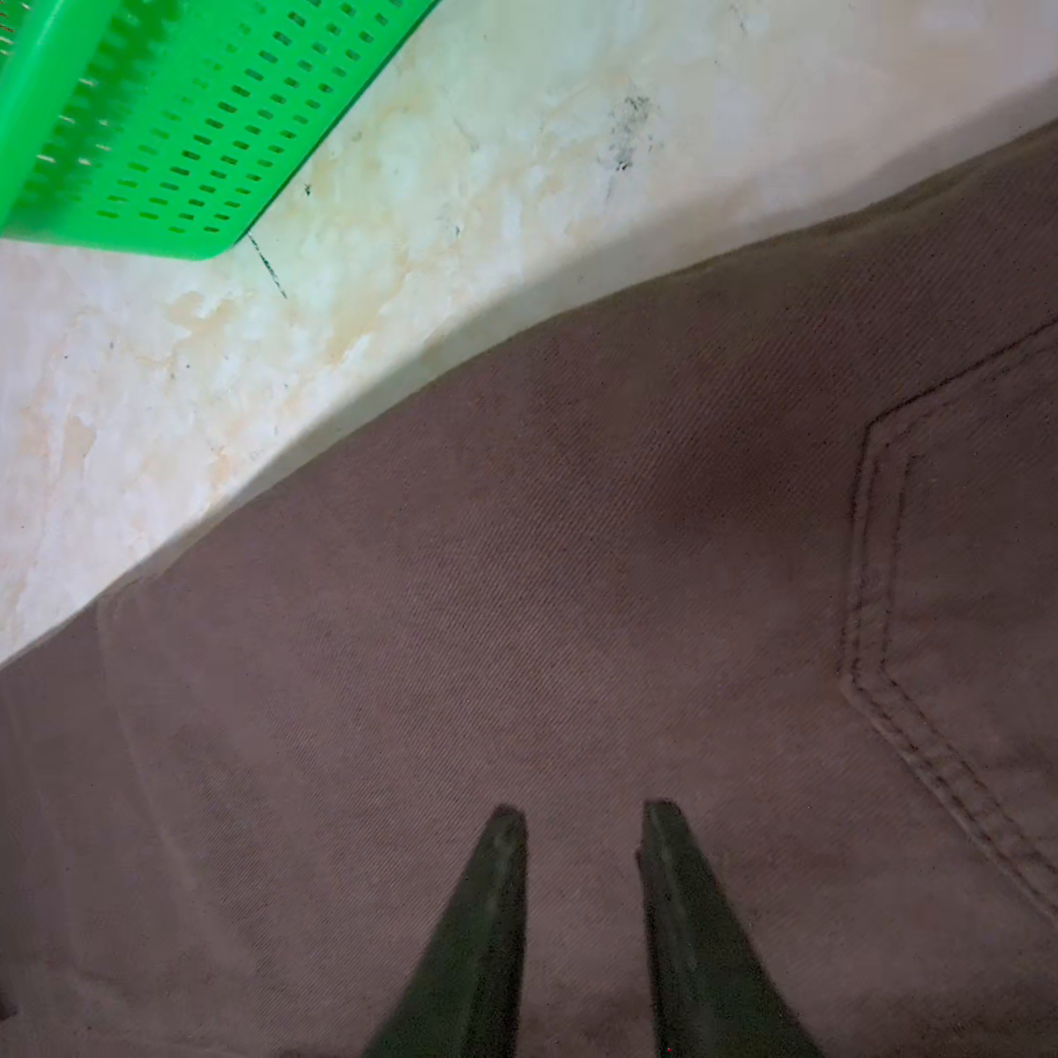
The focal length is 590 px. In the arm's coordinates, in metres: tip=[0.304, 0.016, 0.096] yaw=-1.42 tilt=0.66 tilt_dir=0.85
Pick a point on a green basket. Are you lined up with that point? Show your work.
Green basket: at (81, 122)
Spot straight below the gripper: (690, 736)
Error right in the picture ~ -0.160 m
Error up in the picture ~ 0.158 m
Picture right, in the arm's axes = (cos(yaw), sin(yaw)) = (cos(-1.42), sin(-1.42)) = (0.150, -0.989)
Picture up, in the arm's axes = (-sin(yaw), cos(yaw)) = (0.989, 0.150)
Move = error right * picture right + error up * picture up = -0.160 * (0.150, -0.989) + 0.158 * (0.989, 0.150) = (0.132, 0.182) m
New position = tip + move = (0.304, 0.016) + (0.132, 0.182) = (0.436, 0.198) m
Length of the move = sqrt(0.132**2 + 0.182**2) = 0.225 m
Lined up (within 0.02 m)? 0.225 >= 0.02, so no
